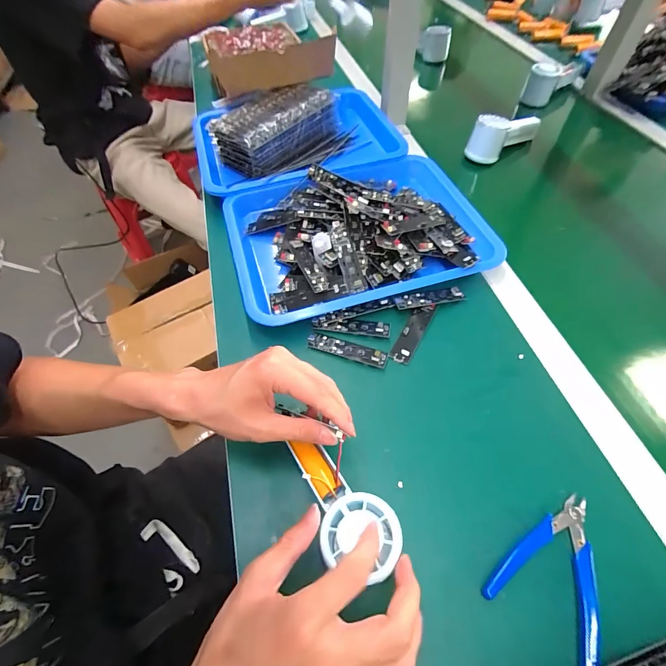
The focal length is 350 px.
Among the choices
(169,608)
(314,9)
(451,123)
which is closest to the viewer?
(169,608)

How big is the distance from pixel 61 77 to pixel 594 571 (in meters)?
1.286

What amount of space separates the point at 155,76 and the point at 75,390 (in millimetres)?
1786

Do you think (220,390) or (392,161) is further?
(392,161)

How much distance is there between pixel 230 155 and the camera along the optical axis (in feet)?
1.883

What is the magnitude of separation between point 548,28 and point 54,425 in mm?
1356

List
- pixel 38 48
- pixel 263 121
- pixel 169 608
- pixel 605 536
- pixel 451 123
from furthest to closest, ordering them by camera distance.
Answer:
pixel 451 123 > pixel 38 48 > pixel 263 121 > pixel 169 608 > pixel 605 536

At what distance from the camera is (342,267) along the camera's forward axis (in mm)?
423

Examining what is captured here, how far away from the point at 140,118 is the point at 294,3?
0.564 meters

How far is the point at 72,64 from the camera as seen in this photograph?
795 millimetres

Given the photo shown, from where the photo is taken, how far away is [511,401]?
0.369 m

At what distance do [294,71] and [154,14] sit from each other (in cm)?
46.0

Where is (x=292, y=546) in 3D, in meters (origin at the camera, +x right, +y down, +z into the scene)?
(-0.028, 0.148, 0.246)

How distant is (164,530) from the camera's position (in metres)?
0.457

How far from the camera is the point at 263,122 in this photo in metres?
0.544

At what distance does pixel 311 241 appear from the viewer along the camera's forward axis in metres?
0.447

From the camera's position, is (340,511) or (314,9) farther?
(314,9)

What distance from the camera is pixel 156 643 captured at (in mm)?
340

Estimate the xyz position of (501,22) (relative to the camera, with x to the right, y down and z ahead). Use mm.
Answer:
(476, -877, 1001)

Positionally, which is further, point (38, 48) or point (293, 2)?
point (293, 2)

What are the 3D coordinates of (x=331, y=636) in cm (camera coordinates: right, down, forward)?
(-0.1, 17.0, 19.8)

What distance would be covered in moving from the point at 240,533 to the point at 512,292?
0.415m

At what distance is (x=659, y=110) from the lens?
2.248 ft
